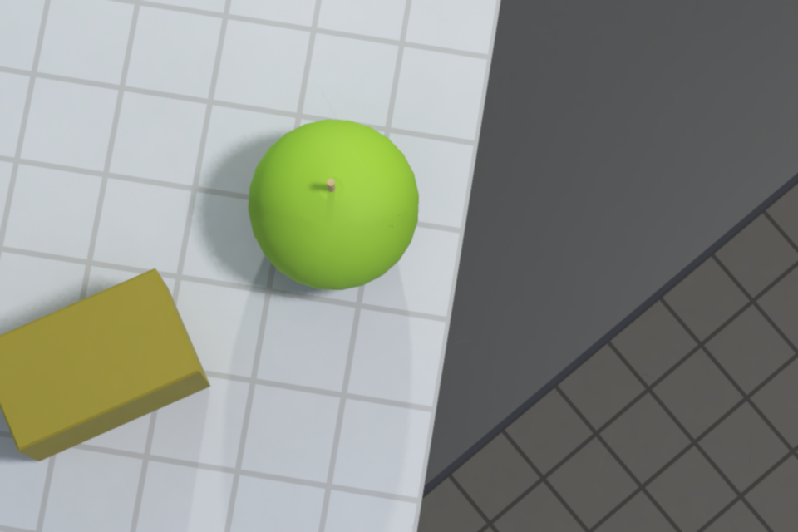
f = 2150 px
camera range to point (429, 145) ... 31.1 in.
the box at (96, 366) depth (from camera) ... 28.8 in.
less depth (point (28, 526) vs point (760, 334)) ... Point (28, 526).
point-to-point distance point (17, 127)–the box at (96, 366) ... 4.4 in.
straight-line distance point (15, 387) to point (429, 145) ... 6.9 in.
